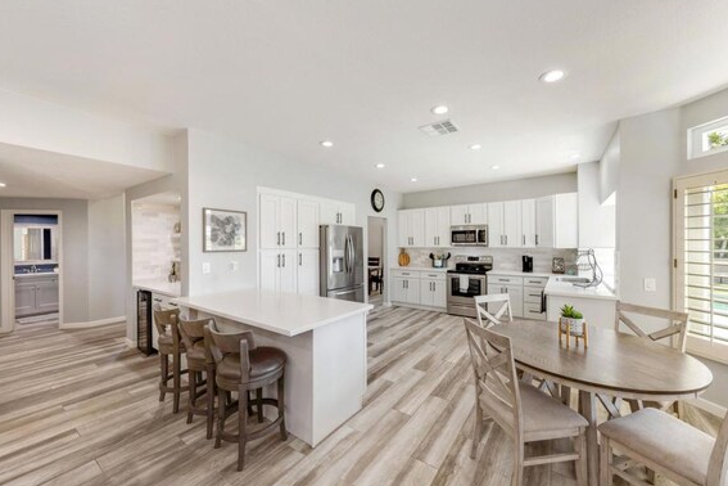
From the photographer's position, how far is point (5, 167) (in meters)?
3.27

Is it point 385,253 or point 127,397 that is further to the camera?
point 385,253

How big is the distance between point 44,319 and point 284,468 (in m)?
7.01

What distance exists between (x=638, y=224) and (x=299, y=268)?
13.2ft

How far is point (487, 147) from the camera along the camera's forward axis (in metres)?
3.72

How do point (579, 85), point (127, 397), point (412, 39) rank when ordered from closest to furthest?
point (412, 39)
point (579, 85)
point (127, 397)

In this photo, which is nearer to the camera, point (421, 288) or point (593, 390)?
point (593, 390)

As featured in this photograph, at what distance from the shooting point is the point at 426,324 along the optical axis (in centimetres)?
517

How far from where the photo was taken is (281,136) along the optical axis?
3483 mm

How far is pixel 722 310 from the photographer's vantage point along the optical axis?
7.25 feet

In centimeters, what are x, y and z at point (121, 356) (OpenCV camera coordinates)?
(-307, 145, 396)

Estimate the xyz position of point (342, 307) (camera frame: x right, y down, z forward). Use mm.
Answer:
(-171, 545, 2513)

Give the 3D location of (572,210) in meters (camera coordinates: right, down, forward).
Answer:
(3.52, -0.56, 4.79)

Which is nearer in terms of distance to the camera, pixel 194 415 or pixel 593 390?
pixel 593 390

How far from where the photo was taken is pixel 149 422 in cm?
250

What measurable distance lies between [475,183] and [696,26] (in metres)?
4.48

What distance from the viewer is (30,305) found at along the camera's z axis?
6372 millimetres

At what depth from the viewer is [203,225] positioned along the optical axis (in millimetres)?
3372

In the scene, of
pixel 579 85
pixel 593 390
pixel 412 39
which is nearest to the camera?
pixel 593 390

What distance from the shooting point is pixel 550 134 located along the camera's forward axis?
325 cm

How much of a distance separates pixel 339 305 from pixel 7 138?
3005 millimetres

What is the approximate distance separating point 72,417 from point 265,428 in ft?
6.10

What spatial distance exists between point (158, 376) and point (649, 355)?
4.36 metres
